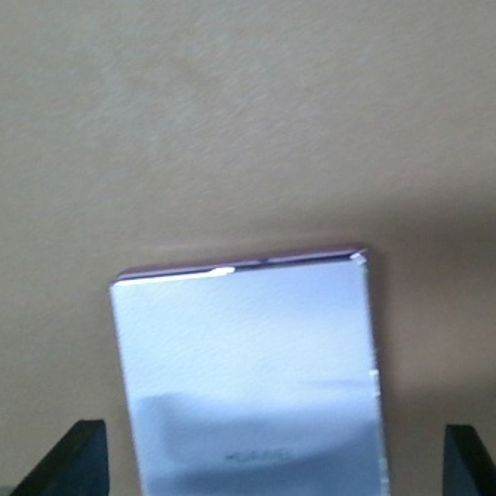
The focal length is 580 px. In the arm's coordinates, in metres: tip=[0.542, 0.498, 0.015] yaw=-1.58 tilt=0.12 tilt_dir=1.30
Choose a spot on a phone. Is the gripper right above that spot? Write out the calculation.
Phone: at (250, 364)
Going straight down, the gripper lands at: (285, 428)
Error right in the image: about -0.010 m
Error up in the image: about 0.020 m
Image right, in the arm's axes = (cos(yaw), sin(yaw)) = (cos(-1.58), sin(-1.58)) = (-0.009, -1.000)
Image up, in the arm's axes = (-sin(yaw), cos(yaw)) = (1.000, -0.009)
Move = error right * image right + error up * image up = -0.010 * (-0.009, -1.000) + 0.020 * (1.000, -0.009) = (0.020, 0.010) m
Goal = tip + move = (0.542, 0.498) + (0.020, 0.010) = (0.562, 0.508) m
Length of the move = sqrt(0.020^2 + 0.010^2) = 0.022 m
Lined up (within 0.02 m)? 0.022 >= 0.02, so no
